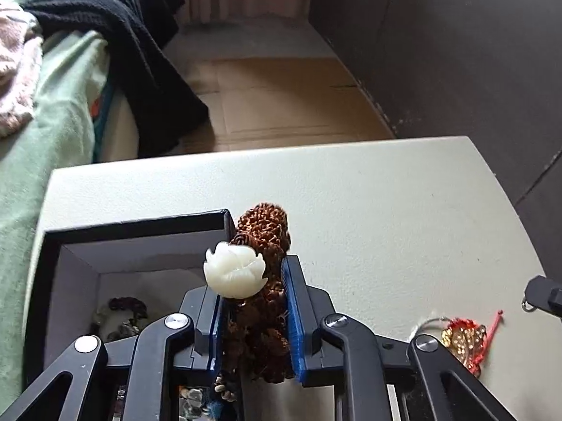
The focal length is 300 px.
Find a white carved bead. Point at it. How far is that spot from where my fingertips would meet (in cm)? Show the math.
Where the fingertips would meet: pixel (253, 265), depth ≈ 13.1 cm
White carved bead: pixel (234, 270), depth ≈ 8.7 cm
Forward = object depth − fingertip depth = 8.7 − 13.1 = -4.4 cm
Right of the fingertips ≈ -0.6 cm
Down from the fingertips ≈ -1.0 cm
Total distance = √(forward² + right² + down²) = √((-4.4)² + (-0.6)² + (-1.0)²) = 4.6 cm
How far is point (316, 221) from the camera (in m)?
0.214
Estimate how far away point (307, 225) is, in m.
0.212
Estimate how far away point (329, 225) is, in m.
0.213
